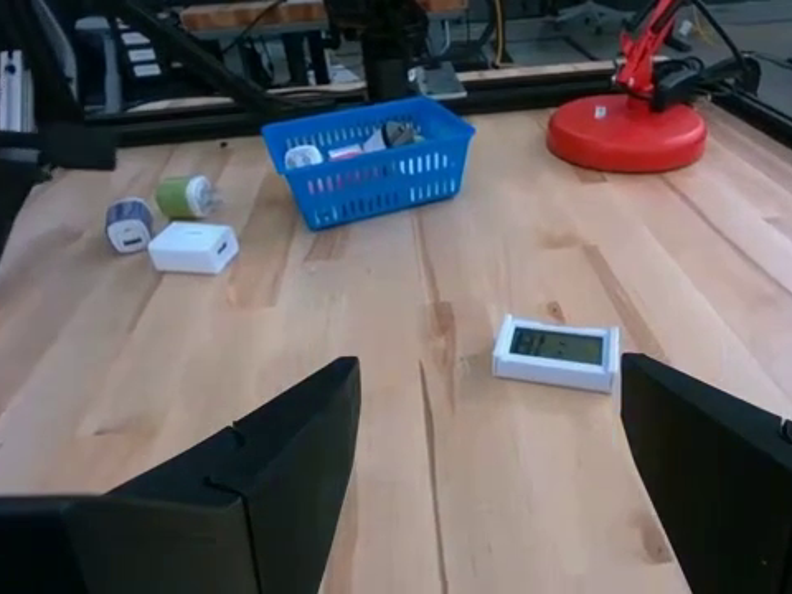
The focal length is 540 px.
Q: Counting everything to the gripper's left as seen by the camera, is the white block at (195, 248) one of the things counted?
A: yes
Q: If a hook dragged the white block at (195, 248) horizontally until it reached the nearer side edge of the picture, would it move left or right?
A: left
